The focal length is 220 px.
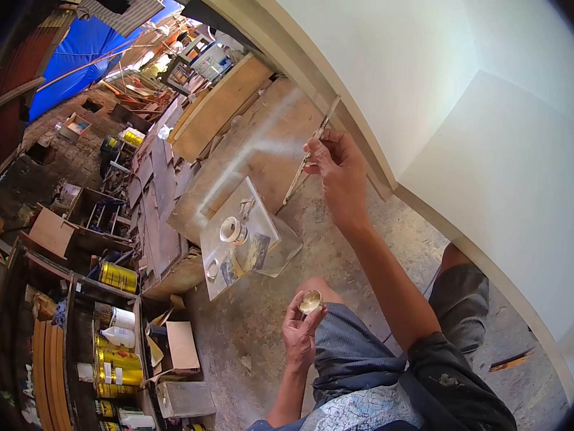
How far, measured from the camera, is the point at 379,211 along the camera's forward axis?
0.874m

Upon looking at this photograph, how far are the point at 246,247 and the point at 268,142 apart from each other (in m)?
0.617

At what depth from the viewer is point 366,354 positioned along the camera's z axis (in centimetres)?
44.8

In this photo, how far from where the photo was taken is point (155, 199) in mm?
1788

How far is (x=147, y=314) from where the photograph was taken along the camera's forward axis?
1.593 metres

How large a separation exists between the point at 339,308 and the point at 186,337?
122.1cm

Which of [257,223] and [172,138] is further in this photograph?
[172,138]

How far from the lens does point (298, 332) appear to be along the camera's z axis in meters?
0.388

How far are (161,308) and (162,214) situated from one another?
32.51 inches

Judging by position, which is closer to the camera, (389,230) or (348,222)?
(348,222)

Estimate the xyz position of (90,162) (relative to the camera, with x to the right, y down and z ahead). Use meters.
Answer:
(-3.792, -1.036, 2.859)

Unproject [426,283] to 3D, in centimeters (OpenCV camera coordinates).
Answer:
(48.6, 23.6, 62.9)

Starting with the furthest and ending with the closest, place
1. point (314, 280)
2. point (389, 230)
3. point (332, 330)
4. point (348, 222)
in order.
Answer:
point (389, 230)
point (314, 280)
point (332, 330)
point (348, 222)

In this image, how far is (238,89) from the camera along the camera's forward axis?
1078 millimetres

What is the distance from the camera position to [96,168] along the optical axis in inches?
107.85

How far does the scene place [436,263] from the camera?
2.077 feet

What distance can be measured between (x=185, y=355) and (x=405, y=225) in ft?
4.917

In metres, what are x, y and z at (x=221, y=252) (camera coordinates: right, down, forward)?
(-0.277, 0.154, 0.897)

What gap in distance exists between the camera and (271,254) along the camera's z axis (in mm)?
975

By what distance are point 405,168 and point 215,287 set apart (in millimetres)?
786

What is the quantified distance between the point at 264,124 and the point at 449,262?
106.0cm

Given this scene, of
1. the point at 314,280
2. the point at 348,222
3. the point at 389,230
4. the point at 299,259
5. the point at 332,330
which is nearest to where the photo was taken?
the point at 348,222
